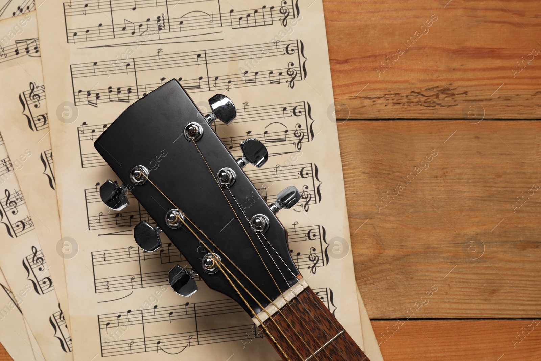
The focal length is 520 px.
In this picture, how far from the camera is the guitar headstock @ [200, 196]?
35.1 centimetres.
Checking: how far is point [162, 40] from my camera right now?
42.9 centimetres.
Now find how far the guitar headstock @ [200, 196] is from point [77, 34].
19.0 centimetres.
